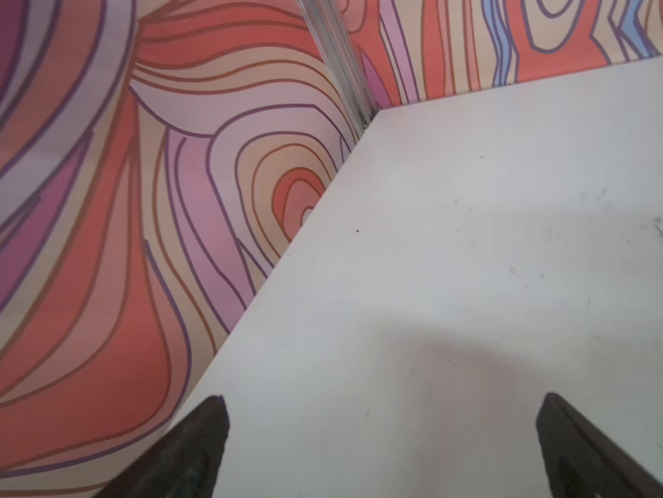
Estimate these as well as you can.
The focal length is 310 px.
How far away does the point at [562, 282] sit from the point where this was shot in inches? Leave out the unit.
7.1
I'd like the distance from the camera to the point at [88, 259]. Give it in inches. Leave out the unit.
11.2
distance camera the point at [429, 170]
Give it in inches. Leave out the unit.
12.4
Compared with the point at [126, 147], is the point at [387, 473] farther from the camera? True or false?
false
Tell me the distance between the camera and the point at [617, 340]. Give it in inches. Leave out the unit.
5.8
please estimate depth for the point at [632, 82]
Give it in inches. Leave out the unit.
9.7
